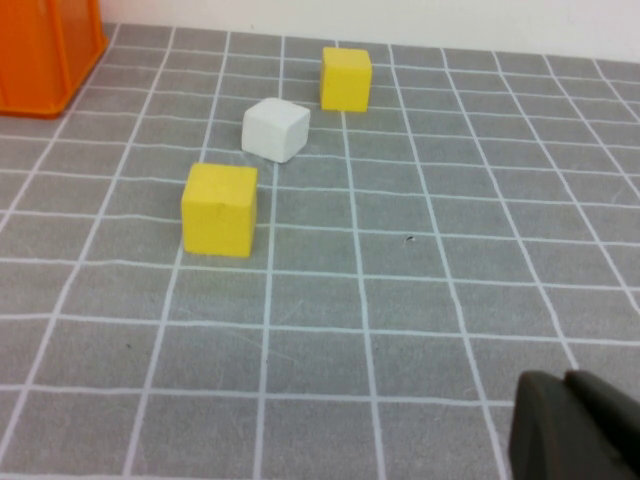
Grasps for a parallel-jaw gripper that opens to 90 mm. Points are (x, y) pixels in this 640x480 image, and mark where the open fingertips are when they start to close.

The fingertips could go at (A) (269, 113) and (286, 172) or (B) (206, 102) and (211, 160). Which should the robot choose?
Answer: A

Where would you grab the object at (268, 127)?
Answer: [[230, 123], [321, 156]]

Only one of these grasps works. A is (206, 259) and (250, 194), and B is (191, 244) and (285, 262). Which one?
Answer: A

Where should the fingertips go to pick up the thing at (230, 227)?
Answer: [[167, 219], [272, 228]]

